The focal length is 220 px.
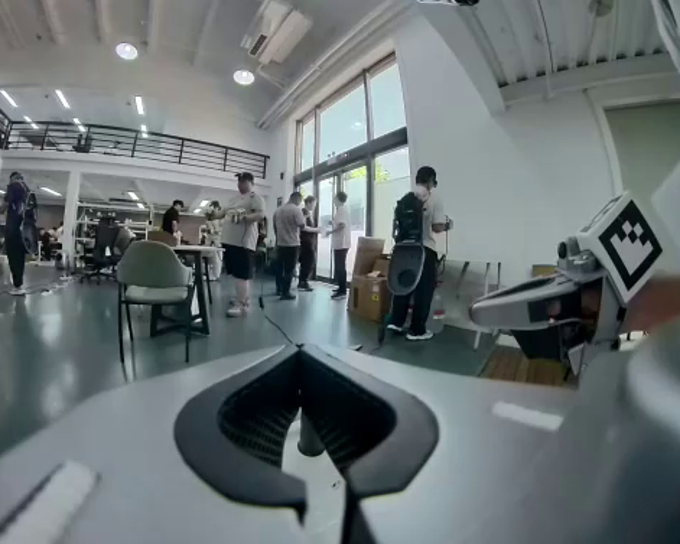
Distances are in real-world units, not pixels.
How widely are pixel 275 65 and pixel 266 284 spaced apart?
5.69m

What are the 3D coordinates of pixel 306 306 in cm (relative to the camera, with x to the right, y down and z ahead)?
(-44.3, 47.8, 294.6)

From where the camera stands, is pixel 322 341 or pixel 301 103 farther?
pixel 301 103

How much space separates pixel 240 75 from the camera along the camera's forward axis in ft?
11.91

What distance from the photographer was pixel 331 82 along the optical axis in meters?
3.92

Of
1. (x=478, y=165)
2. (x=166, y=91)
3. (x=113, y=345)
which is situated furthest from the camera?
(x=166, y=91)

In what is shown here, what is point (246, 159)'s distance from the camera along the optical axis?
573.3 cm

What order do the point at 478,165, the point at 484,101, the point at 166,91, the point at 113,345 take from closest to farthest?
the point at 113,345
the point at 484,101
the point at 478,165
the point at 166,91

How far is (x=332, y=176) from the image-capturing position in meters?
4.51

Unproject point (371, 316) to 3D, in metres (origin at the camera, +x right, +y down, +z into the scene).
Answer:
(0.374, 0.525, 2.586)

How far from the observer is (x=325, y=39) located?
11.168 feet

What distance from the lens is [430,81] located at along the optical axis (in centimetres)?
243.6

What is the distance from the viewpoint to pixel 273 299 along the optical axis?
10.233 ft

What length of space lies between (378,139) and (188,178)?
15.549ft

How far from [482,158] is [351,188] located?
2.53 m

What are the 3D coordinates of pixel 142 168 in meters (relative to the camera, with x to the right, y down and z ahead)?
(-4.706, -2.415, 3.523)

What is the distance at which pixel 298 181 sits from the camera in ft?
17.46

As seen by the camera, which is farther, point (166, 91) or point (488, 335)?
point (166, 91)

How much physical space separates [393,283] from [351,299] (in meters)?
0.94

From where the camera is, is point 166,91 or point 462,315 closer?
point 462,315

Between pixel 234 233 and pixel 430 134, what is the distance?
9.530 ft

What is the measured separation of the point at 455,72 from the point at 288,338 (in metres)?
3.87

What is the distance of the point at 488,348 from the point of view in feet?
6.10
